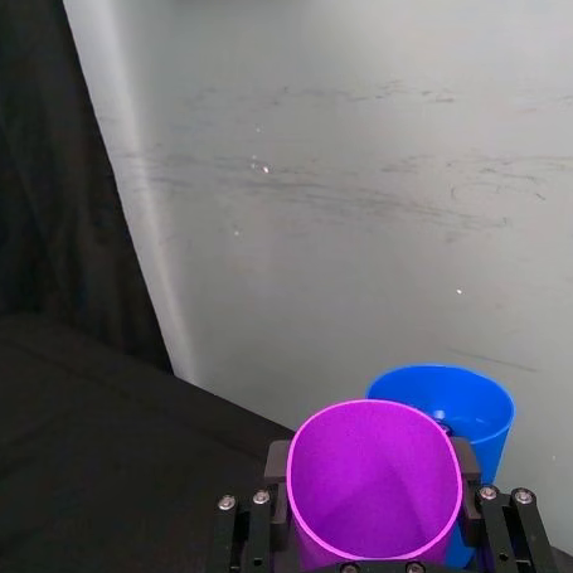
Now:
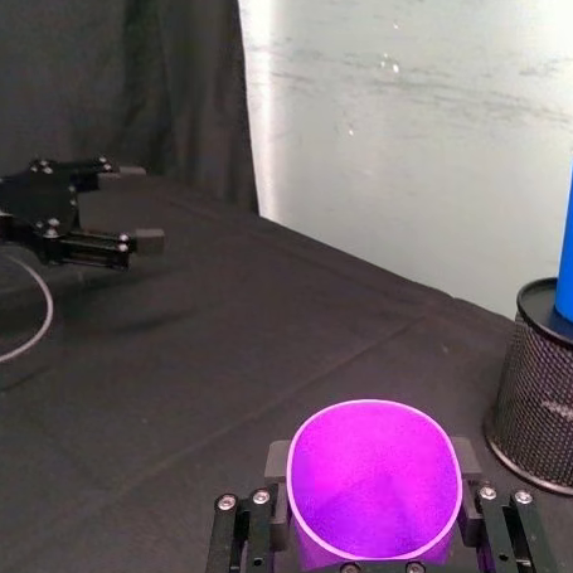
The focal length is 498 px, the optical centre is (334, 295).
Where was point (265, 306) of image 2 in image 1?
[113, 510]
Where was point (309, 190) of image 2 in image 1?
[208, 291]
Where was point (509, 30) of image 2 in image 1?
[364, 130]
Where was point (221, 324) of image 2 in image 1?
[54, 553]
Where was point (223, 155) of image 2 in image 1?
[109, 270]
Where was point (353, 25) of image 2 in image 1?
[217, 130]
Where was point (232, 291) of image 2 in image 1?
[79, 491]
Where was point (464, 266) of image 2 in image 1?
[370, 358]
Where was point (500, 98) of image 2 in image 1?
[370, 195]
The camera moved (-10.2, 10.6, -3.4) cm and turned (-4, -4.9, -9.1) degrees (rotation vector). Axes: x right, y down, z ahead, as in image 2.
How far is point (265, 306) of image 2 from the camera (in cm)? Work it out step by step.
In image 1: (113, 510)
Lens distortion: small
With the camera's turn undone = (113, 510) rotated by (4, 4.9, 9.1) degrees = (140, 432)
Shift in y = 432 − 306 = 126 px
Pixels from centre = 432 − 295 = 137 px
Depth = (focal length × move down − pixels from centre × move ahead) ÷ shift = (498 × 10.6 − 137 × (-3.4)) ÷ 126 = (5278.8 − (-465.8)) ÷ 126 = 5744.6 ÷ 126 = 45.6 cm
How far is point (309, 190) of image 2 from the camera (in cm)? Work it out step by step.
In image 1: (208, 291)
Lens distortion: small
With the camera's turn undone = (208, 291) rotated by (4, 4.9, 9.1) degrees = (257, 240)
Shift in x = 257 − 309 = -52 px
Pixels from centre = 257 − 334 = -77 px
Depth = (focal length × move right − pixels from centre × move ahead) ÷ shift = (498 × (-10.2) − (-77) × (-3.4)) ÷ (-52) = (-5079.6 − 261.8) ÷ (-52) = -5341.4 ÷ (-52) = 102.7 cm
